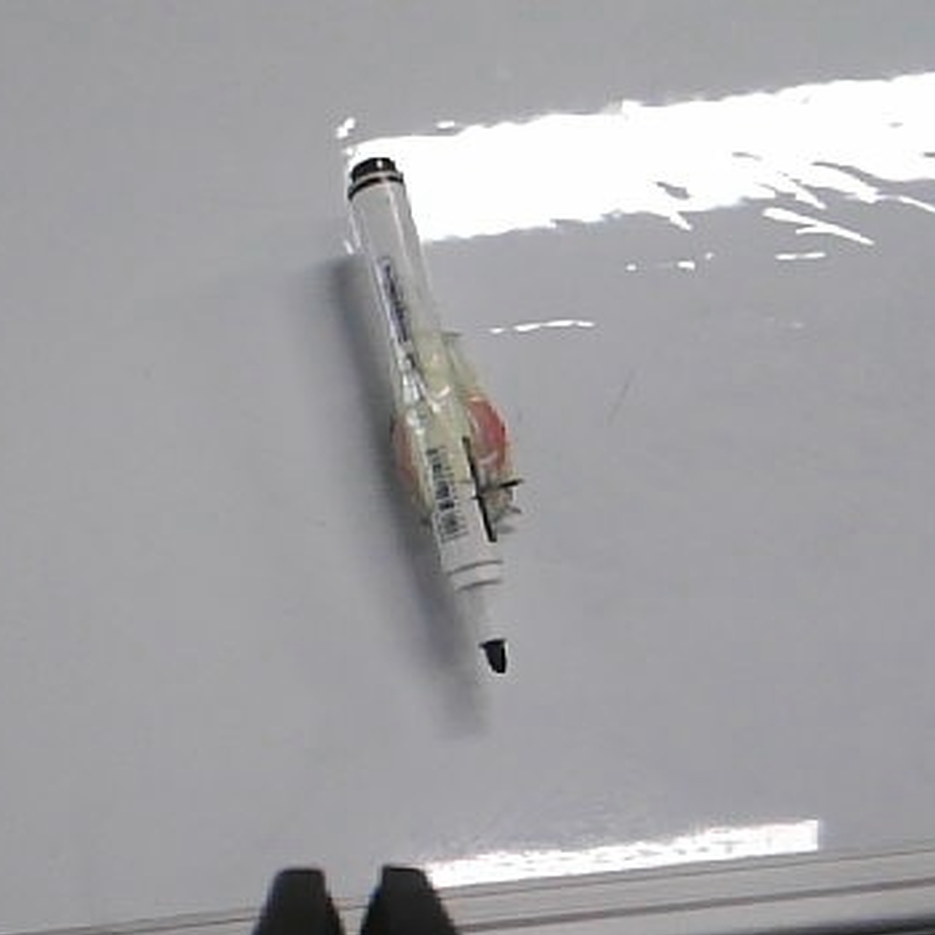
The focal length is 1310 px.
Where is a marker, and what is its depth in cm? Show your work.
Location: (450, 434)
Edge pixels: (358, 165), (499, 586)
Size in the image = √((499 − 358)² + (586 − 165)²) = 444 px
Actual size ≈ 11.5 cm
Depth = focal length × actual size ÷ size in the image = 1310 × 11.5 ÷ 444 = 33.9 cm
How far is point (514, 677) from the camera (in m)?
0.333
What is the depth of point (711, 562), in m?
0.344
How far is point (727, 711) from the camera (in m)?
0.334
